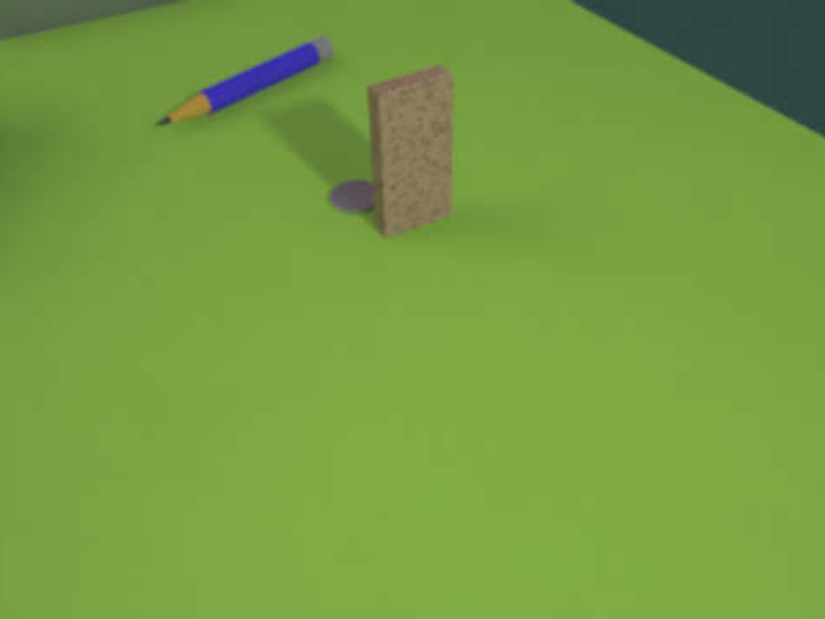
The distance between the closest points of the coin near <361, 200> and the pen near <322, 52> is 7.8 centimeters.
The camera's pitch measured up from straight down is 46 degrees.
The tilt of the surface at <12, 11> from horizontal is 90 degrees.
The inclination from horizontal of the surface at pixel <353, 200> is 0 degrees.
